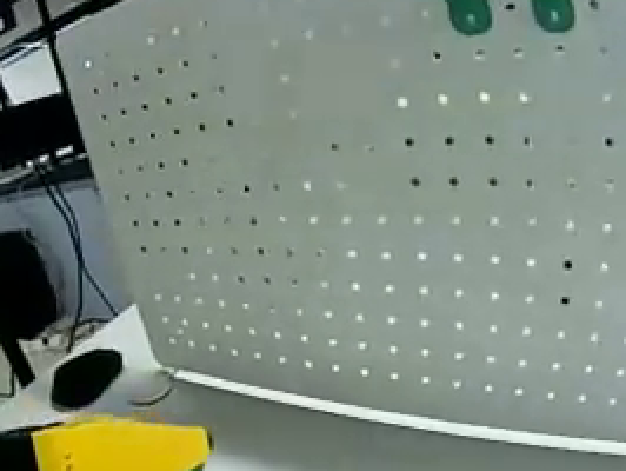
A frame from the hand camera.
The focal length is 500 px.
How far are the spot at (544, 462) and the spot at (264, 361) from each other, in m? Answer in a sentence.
The straight-line distance between the spot at (544, 462) and the spot at (264, 361) is 0.261 m.
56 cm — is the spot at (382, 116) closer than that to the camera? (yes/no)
Yes
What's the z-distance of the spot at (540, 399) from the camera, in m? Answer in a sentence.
The camera sees the spot at (540, 399) at a depth of 0.333 m.
